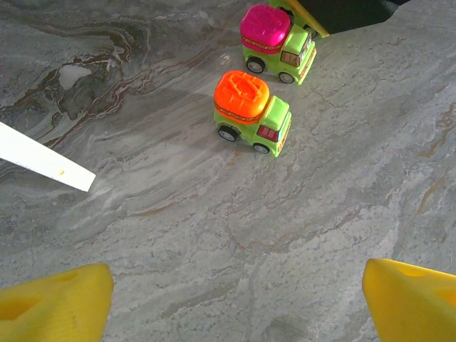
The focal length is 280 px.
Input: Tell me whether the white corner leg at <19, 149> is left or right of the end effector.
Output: Left
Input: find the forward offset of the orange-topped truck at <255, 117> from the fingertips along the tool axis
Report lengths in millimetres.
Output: 84 mm
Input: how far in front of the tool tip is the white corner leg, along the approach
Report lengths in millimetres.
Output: 33 mm
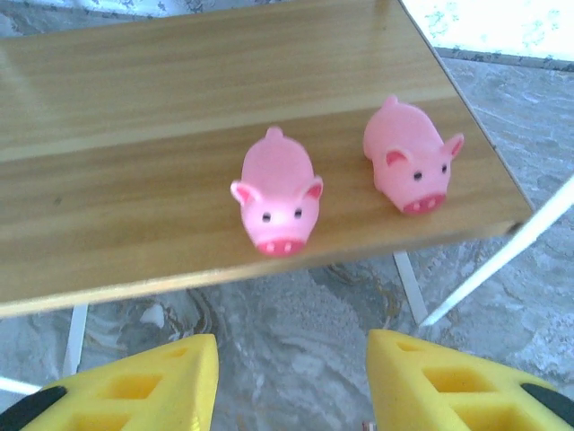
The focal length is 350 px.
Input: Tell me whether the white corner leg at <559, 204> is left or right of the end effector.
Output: Right
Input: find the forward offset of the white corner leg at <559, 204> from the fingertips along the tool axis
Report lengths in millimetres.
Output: 46 mm
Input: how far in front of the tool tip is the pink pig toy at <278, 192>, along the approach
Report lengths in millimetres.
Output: 48 mm
